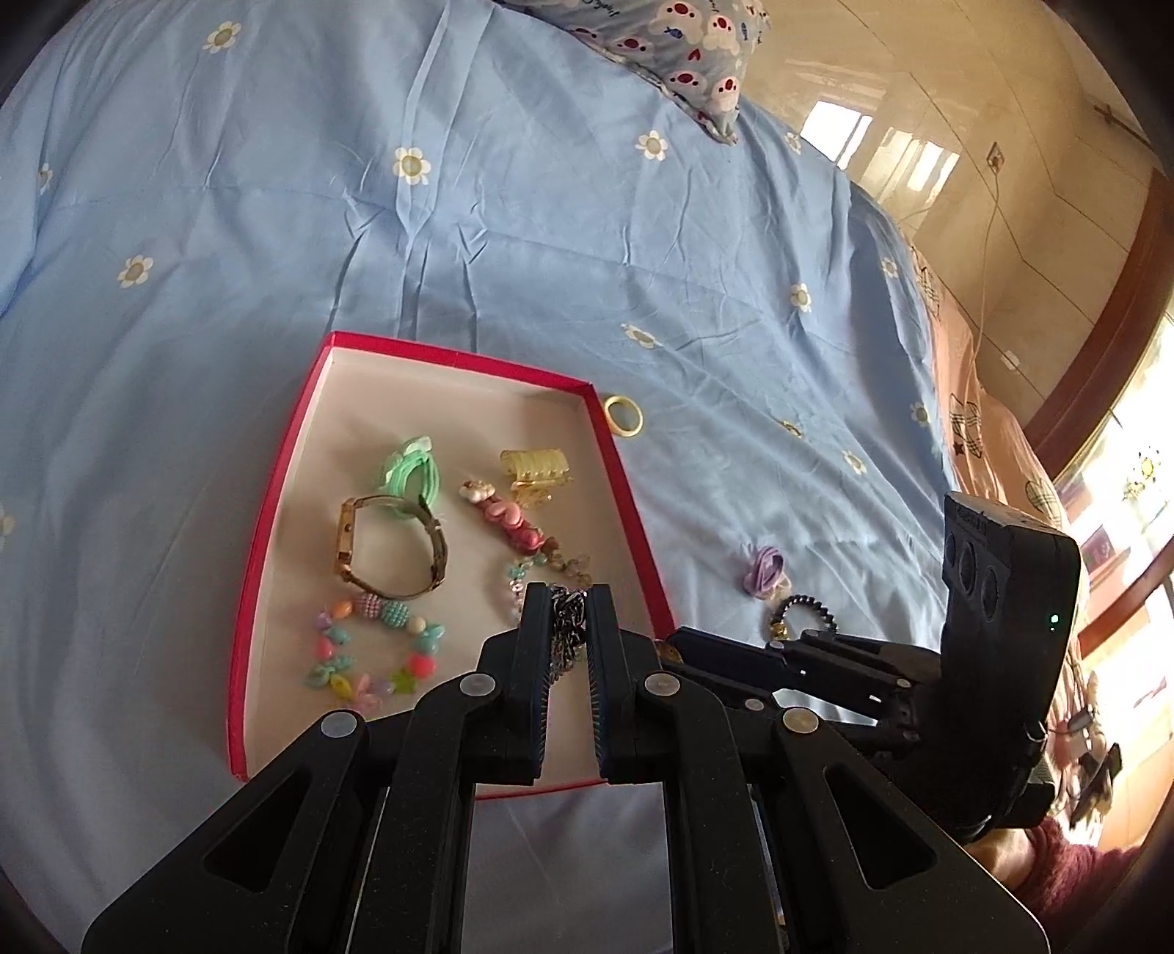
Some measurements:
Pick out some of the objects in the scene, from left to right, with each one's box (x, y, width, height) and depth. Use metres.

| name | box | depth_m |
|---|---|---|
| red-rimmed white box | [227, 332, 448, 462] | 0.289 |
| colorful bead bracelet | [305, 593, 140, 124] | 0.172 |
| green hair tie | [379, 436, 61, 83] | 0.260 |
| colorful bead bracelet | [506, 537, 87, 82] | 0.264 |
| purple hair tie | [743, 545, 41, 55] | 0.314 |

